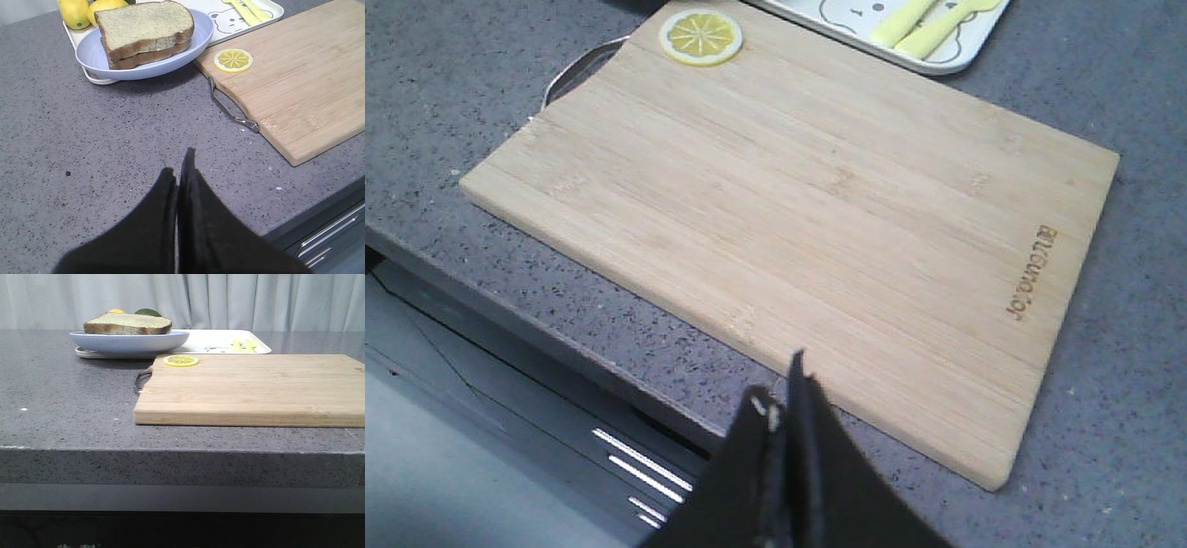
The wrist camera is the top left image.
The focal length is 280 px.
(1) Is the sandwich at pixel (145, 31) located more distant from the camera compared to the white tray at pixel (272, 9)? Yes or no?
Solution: no
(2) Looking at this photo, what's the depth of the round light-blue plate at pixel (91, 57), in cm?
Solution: 45 centimetres
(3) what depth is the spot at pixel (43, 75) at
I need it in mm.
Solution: 466 millimetres
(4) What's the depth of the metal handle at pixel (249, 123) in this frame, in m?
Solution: 0.35 metres
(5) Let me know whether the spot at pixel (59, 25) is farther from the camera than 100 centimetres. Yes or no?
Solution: no
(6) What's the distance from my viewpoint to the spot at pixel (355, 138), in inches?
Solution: 13 inches
